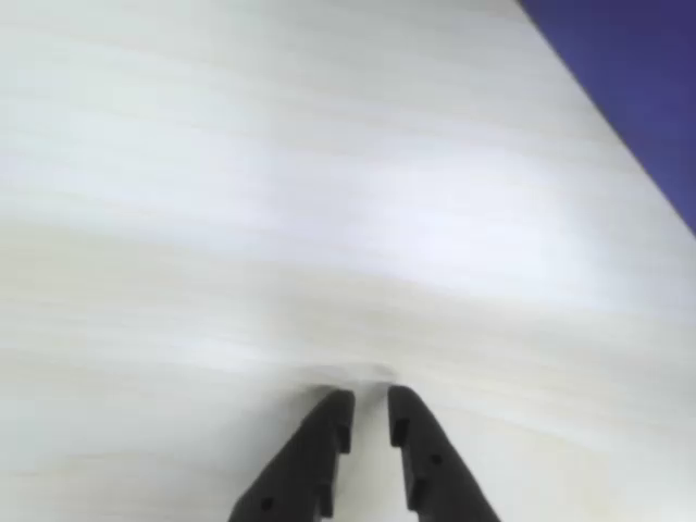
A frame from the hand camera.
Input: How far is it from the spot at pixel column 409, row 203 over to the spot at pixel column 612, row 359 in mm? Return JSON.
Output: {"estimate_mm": 86}
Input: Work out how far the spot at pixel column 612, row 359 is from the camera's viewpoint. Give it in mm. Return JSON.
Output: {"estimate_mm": 127}
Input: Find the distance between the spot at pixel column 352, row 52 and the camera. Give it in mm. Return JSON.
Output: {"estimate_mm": 124}
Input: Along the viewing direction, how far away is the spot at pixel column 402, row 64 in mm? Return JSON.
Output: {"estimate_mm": 126}
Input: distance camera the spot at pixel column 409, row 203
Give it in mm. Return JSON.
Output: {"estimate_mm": 127}
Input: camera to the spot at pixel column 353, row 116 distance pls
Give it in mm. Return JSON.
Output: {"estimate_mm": 125}
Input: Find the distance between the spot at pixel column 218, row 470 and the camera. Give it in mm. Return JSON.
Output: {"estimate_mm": 124}
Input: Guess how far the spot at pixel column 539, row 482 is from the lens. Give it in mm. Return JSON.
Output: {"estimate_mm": 129}
